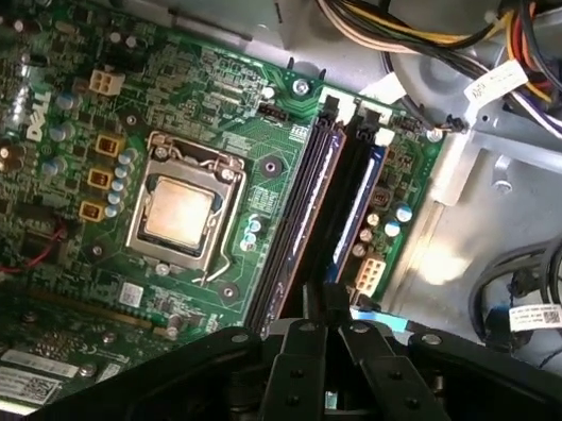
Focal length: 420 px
Q: From where this photo was taken, how far away is the processor socket? Tell me briefly.
A: Around 21.9 centimetres.
Q: Teleop here, how wide is the processor socket so I can set the jaws? Tell me briefly.
A: About 5.1 centimetres across.
